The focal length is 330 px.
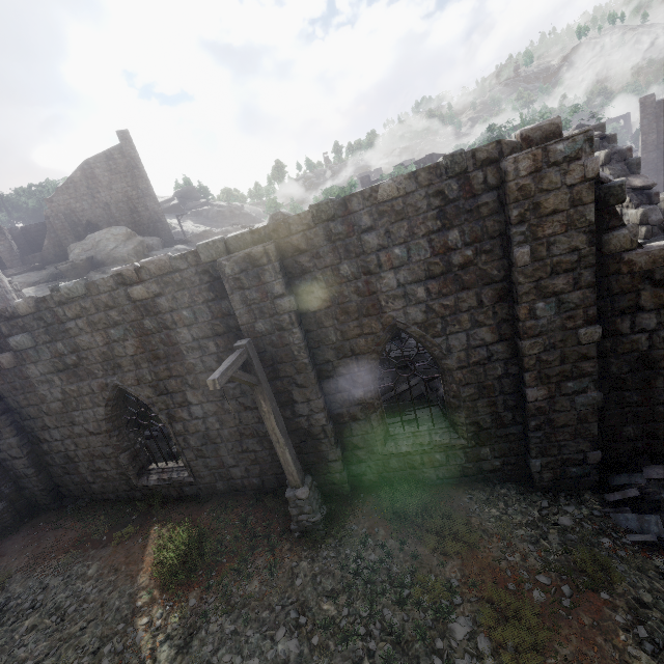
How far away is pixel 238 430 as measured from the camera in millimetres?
8719

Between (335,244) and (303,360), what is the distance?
258 centimetres

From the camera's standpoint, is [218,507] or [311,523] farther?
[218,507]

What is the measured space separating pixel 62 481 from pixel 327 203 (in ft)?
39.3

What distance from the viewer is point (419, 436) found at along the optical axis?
815 cm

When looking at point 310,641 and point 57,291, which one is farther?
point 57,291

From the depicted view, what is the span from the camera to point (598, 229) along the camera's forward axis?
585 centimetres

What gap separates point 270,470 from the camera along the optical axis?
9039 millimetres

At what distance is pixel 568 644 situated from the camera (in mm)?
4934

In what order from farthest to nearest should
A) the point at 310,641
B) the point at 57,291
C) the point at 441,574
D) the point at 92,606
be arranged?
the point at 57,291, the point at 92,606, the point at 441,574, the point at 310,641

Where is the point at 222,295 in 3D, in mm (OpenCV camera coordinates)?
(-2452, -825, 7438)

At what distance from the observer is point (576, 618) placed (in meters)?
5.23

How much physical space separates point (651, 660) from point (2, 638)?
38.5ft

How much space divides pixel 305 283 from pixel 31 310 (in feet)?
23.5

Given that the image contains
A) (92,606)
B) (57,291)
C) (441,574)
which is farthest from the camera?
(57,291)

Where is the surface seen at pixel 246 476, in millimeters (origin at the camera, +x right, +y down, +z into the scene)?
(-2379, 4022, 9227)

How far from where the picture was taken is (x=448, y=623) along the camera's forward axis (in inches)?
218

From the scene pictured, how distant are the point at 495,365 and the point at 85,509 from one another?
40.5 ft

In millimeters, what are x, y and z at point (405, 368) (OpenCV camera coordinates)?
(3100, 1561, 14070)

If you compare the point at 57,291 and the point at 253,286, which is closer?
the point at 253,286

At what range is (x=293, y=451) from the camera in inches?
291

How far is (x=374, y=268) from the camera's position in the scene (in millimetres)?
6676

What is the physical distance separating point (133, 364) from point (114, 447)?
113 inches
